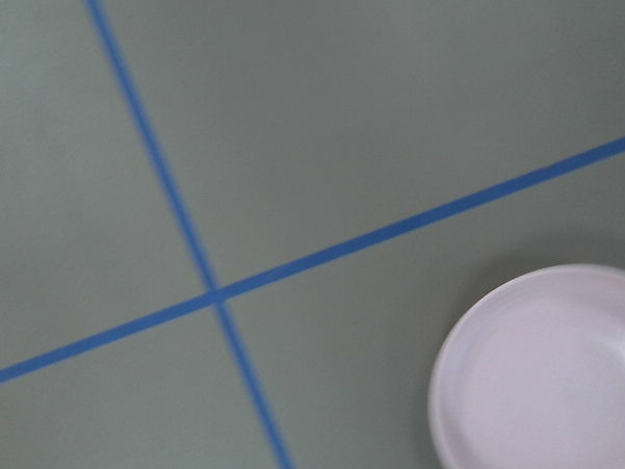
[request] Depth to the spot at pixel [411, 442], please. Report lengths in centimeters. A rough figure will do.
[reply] From the viewpoint of this photo, the spot at pixel [411, 442] is 36 cm away.
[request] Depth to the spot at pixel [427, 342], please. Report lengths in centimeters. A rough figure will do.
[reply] From the viewpoint of this photo, the spot at pixel [427, 342] is 36 cm away.
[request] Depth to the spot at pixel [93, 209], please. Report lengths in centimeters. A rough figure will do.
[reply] From the viewpoint of this photo, the spot at pixel [93, 209] is 38 cm away.
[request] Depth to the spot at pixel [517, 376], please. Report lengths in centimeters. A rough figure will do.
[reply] From the viewpoint of this photo, the spot at pixel [517, 376] is 34 cm away.
